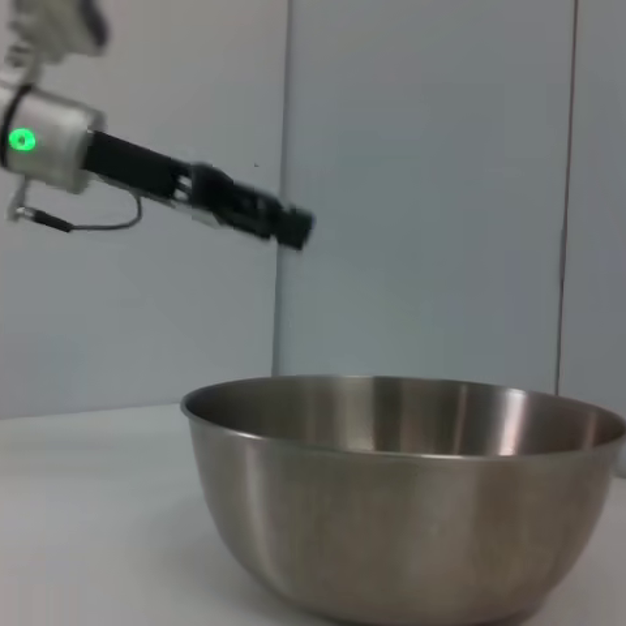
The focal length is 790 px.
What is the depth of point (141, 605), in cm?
40.4
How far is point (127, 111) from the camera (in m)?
0.85
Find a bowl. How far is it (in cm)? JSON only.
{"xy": [404, 509], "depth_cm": 33.0}
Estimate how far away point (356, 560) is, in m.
0.34
